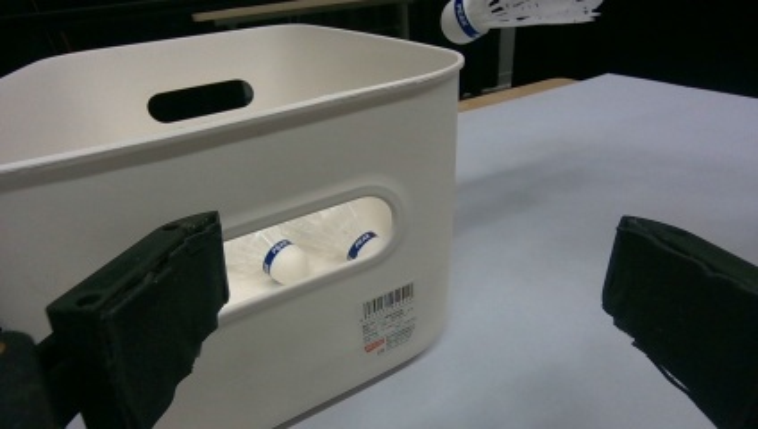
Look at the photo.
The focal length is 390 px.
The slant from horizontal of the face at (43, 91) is 90°.
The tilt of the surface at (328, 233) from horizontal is 7°.
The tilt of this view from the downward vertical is 58°.
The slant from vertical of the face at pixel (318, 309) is 0°.
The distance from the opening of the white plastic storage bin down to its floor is 0.142 m.
